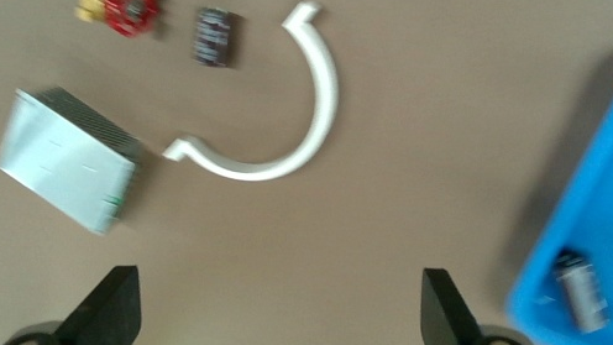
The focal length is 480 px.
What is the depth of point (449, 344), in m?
0.118
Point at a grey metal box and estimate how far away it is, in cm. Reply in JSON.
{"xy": [66, 161], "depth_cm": 46.6}
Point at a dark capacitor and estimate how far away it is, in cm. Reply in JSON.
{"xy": [216, 36], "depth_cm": 40.5}
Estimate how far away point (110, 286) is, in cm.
13.4
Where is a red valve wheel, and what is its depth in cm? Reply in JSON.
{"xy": [130, 4], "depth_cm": 40.9}
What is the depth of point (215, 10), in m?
0.405
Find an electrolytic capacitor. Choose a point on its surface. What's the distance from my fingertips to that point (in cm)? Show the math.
Where the fingertips would meet: pixel (280, 294), depth ≈ 16.4 cm
Electrolytic capacitor: pixel (581, 288), depth ≈ 38.0 cm
Ahead = object depth - fingertip depth = 38.0 - 16.4 = 21.6 cm
Right of the fingertips ≈ 22.7 cm
Down from the fingertips ≈ 7.9 cm
Straight-line distance = √(ahead² + right² + down²) = √(21.6² + 22.7² + 7.9²) = 32.3 cm
